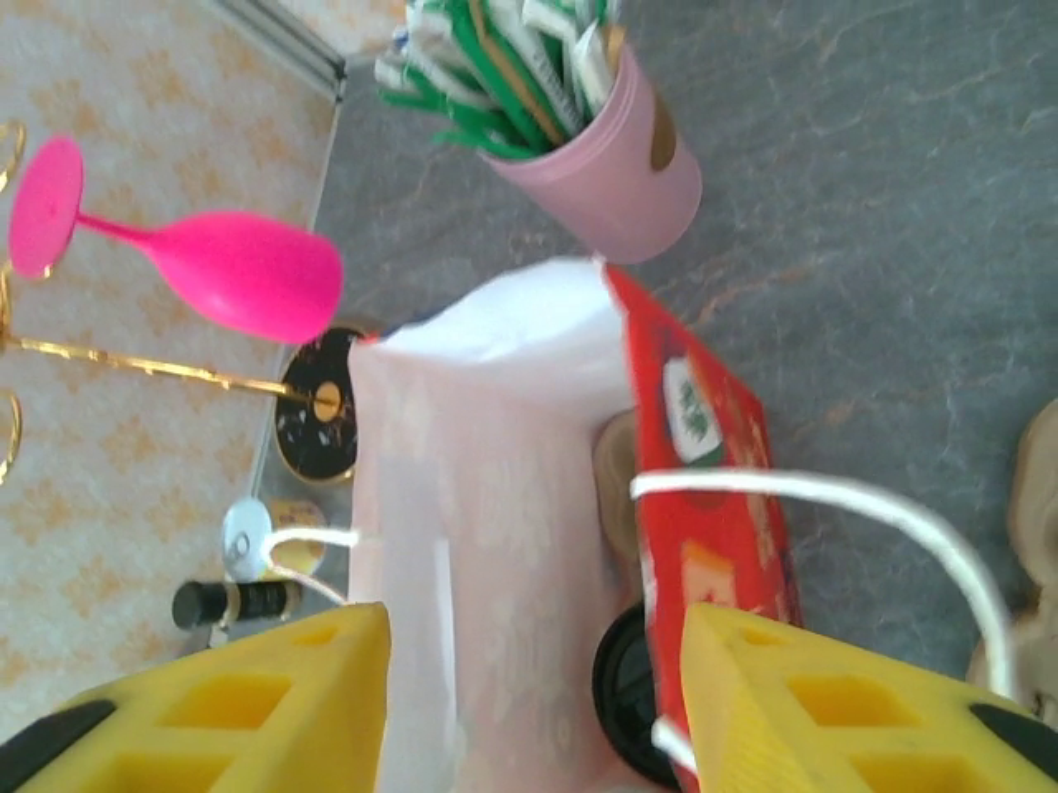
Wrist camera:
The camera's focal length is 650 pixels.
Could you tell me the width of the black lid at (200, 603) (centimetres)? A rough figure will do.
Probably around 4 centimetres.
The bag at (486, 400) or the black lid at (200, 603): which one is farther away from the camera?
The black lid lies farther out.
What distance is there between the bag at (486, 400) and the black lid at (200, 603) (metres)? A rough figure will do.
Estimated: 0.37 metres.
